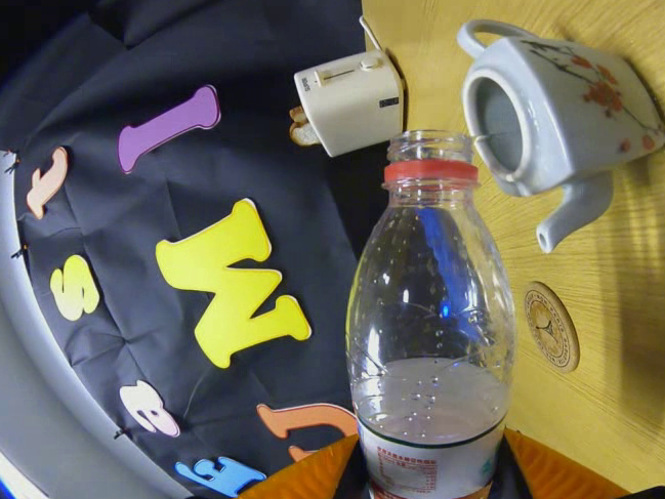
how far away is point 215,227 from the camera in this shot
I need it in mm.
699 millimetres
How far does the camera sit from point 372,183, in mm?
642 millimetres
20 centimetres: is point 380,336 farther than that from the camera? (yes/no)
No
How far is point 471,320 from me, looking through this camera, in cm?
8.3 centimetres
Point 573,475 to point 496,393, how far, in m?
0.046 metres
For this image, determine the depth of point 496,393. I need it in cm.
8.2 centimetres
